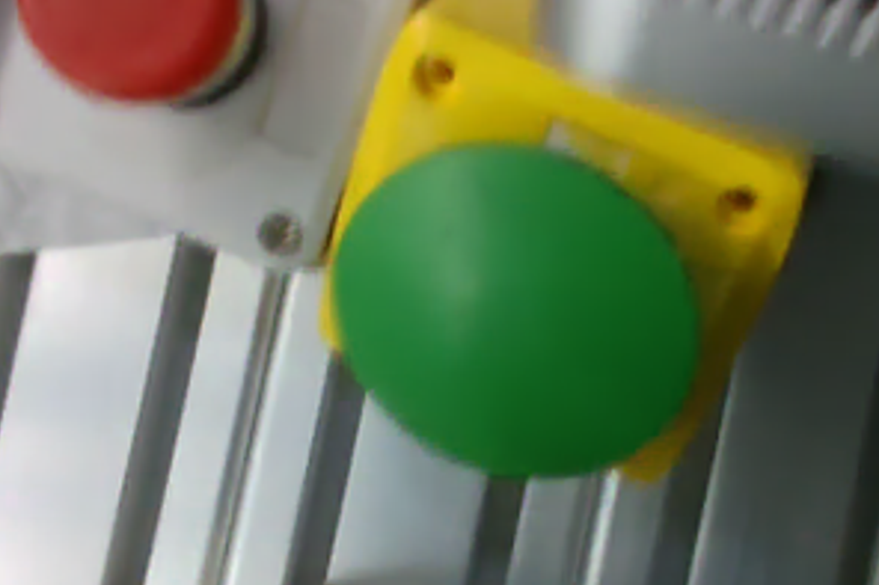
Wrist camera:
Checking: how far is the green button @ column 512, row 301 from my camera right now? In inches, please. 8.0 inches from the camera.
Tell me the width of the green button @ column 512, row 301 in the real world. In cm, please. About 5.8 centimetres across.
